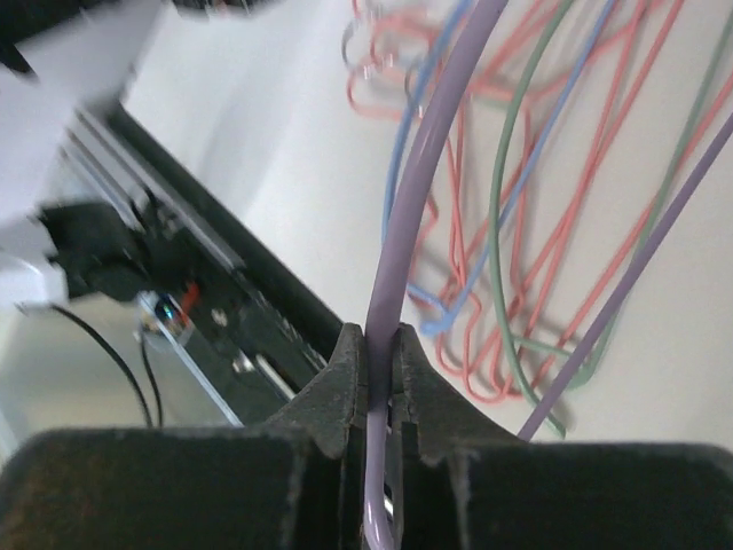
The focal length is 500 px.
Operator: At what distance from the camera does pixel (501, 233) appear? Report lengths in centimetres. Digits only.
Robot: 38.1
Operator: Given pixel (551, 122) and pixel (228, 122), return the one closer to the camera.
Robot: pixel (551, 122)
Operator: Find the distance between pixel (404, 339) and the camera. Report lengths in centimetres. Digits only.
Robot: 12.5
